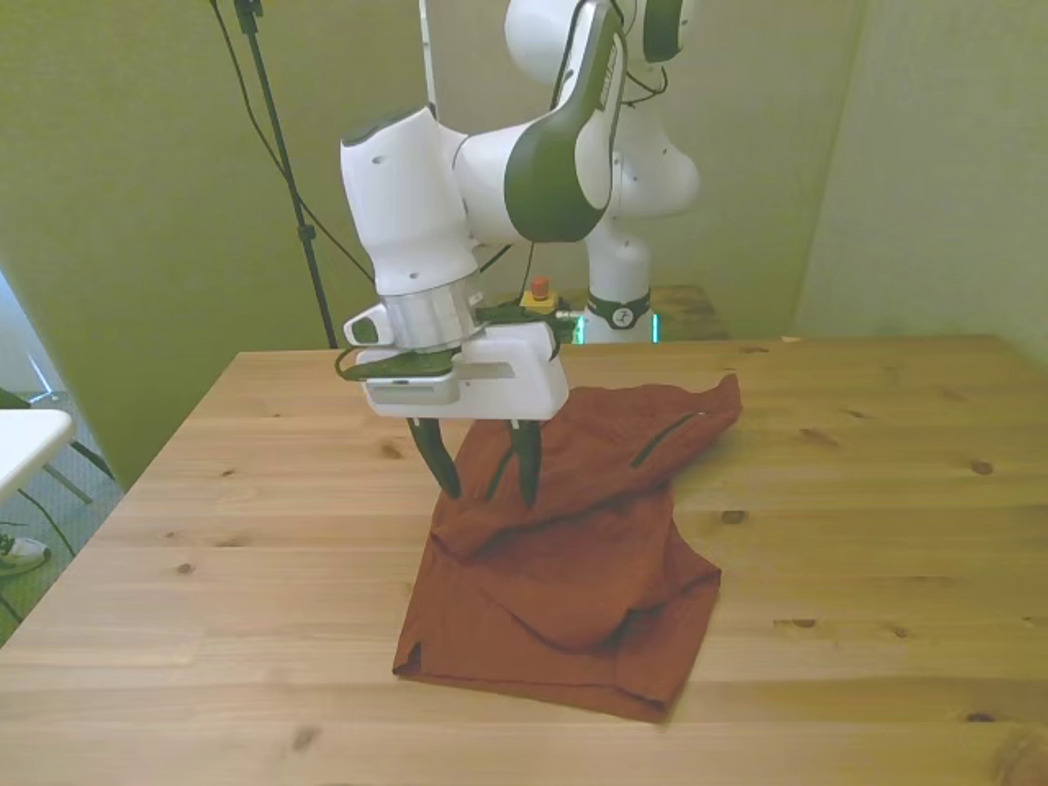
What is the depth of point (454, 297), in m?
0.514
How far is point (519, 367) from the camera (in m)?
0.513
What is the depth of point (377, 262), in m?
0.511
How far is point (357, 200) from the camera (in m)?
0.488
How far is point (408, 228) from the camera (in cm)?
48.5
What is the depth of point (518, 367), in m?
0.514
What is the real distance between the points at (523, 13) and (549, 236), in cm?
25.9
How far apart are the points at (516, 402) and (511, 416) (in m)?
0.017
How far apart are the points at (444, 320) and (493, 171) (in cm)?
12.4
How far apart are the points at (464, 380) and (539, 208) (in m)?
0.155
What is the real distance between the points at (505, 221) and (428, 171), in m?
0.077
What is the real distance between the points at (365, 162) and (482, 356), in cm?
16.9
